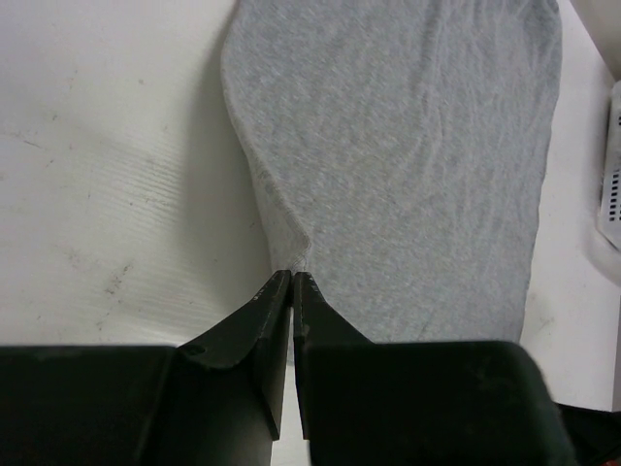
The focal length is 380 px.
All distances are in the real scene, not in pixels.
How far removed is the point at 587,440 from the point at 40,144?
49.3 cm

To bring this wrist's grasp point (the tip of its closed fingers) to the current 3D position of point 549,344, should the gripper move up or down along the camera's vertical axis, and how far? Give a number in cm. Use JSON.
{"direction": "down", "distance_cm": 12.4}

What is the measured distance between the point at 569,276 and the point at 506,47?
1.076 feet

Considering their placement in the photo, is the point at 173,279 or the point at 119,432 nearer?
the point at 119,432

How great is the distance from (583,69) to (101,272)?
70.5cm

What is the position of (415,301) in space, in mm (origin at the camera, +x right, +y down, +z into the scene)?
(98, 55, 328)

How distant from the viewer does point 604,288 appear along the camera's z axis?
0.623 metres

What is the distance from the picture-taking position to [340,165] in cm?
27.7

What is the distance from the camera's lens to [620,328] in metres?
0.671

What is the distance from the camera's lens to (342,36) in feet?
0.916

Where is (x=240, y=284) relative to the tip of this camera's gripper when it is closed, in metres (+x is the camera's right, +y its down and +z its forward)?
(-0.034, 0.012, 0.081)

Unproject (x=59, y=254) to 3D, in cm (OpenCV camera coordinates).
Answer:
(-11.4, 0.8, 17.6)

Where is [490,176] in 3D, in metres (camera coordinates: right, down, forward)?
(0.201, -0.067, 0.403)

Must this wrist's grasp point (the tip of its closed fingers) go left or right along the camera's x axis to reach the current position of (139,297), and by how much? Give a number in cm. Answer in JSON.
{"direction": "left", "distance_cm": 8.1}

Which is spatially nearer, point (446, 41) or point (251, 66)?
point (251, 66)

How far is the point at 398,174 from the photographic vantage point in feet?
1.026

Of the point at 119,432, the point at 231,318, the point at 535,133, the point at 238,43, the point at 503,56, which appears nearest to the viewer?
the point at 119,432

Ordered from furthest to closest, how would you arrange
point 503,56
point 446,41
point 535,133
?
point 535,133 → point 503,56 → point 446,41

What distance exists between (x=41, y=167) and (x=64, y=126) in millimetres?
22

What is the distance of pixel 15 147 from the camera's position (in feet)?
0.545

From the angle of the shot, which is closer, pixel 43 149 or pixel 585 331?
pixel 43 149

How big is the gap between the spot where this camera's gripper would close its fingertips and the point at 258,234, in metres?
0.094

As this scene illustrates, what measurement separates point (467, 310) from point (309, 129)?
24.6 cm

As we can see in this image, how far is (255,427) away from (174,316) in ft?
0.502

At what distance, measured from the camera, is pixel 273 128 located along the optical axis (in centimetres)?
24.4

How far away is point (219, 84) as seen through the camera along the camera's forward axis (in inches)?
8.77

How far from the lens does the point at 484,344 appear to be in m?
0.034
